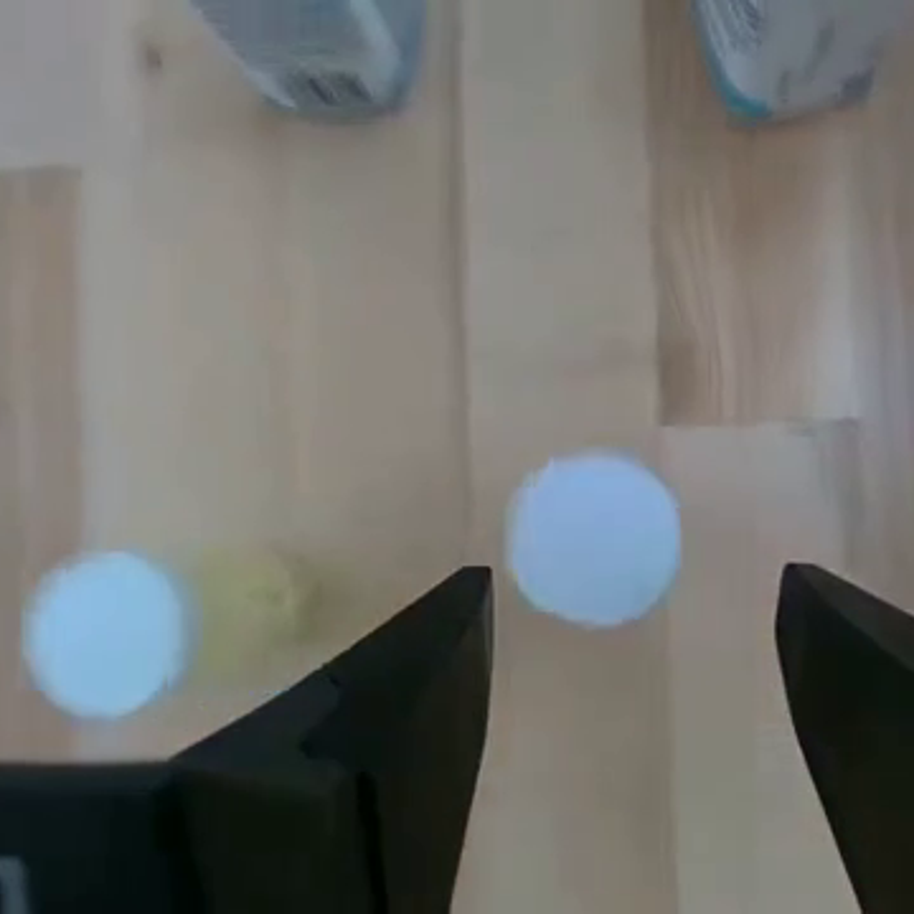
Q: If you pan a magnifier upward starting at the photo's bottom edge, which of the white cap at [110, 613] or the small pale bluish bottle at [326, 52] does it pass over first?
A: the white cap
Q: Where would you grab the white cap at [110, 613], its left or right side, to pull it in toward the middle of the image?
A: right
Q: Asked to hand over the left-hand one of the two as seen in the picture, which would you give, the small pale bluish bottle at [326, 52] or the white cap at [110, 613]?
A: the white cap
